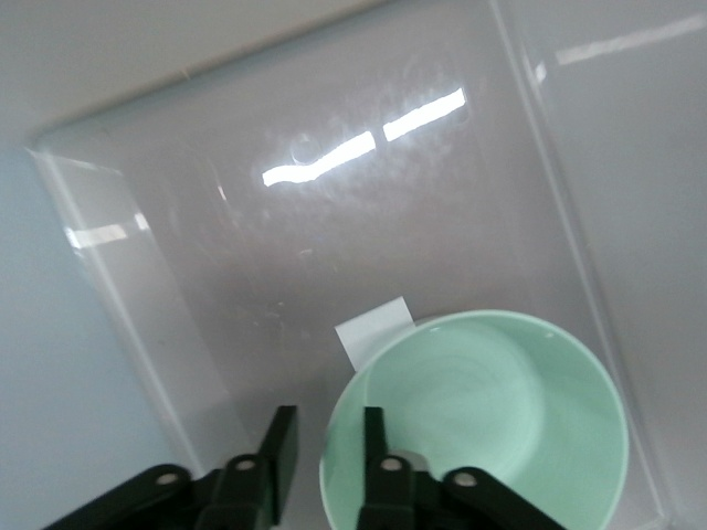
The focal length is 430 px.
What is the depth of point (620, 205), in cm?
20.5
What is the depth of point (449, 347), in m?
0.206
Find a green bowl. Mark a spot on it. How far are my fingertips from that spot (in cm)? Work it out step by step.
Where the fingertips would meet: pixel (330, 431), depth ≈ 16.4 cm
Green bowl: pixel (497, 392), depth ≈ 20.9 cm
Ahead = object depth - fingertip depth = 20.9 - 16.4 = 4.5 cm
Right of the fingertips ≈ 7.9 cm
Down from the fingertips ≈ -0.2 cm
Total distance = √(ahead² + right² + down²) = √(4.5² + 7.9² + (-0.2)²) = 9.1 cm
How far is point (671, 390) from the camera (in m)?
0.217
